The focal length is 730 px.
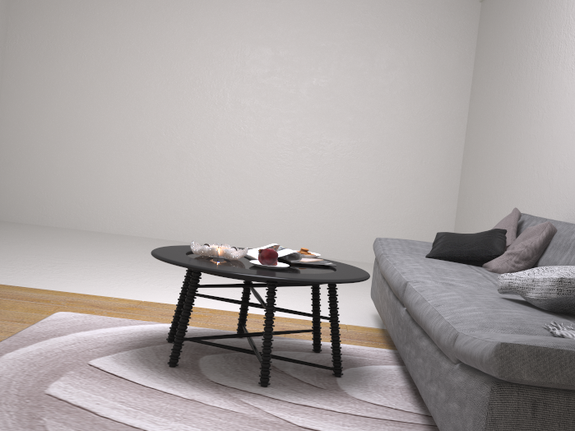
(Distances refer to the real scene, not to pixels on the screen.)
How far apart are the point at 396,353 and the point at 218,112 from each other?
4.83m

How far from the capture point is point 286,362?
10.5ft

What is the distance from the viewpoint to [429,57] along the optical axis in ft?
25.6

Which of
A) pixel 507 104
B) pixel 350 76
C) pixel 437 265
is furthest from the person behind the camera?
pixel 350 76

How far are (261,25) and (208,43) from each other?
600 millimetres

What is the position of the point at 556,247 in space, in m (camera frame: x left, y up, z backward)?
(-1.33, -0.16, -3.59)

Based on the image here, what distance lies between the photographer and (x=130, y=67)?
311 inches

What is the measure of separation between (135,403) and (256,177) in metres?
5.58

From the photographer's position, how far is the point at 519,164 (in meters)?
5.68

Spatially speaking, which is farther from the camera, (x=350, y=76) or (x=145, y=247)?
(x=350, y=76)

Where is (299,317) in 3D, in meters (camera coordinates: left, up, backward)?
(-0.07, -0.61, -4.38)

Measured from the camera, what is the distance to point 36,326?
334cm

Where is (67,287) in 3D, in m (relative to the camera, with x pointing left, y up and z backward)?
(1.36, -0.44, -4.50)

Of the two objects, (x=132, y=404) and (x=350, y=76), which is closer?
(x=132, y=404)

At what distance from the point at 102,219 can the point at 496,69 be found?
439 centimetres

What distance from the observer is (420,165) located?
25.8 feet

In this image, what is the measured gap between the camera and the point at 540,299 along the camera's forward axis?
8.10 feet

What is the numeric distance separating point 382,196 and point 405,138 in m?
0.68

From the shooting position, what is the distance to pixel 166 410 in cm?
240

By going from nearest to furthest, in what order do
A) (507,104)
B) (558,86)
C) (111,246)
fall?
(558,86), (507,104), (111,246)

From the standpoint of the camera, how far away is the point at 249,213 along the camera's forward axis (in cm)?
794

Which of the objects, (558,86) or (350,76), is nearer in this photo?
(558,86)

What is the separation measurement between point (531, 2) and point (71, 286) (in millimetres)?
4151
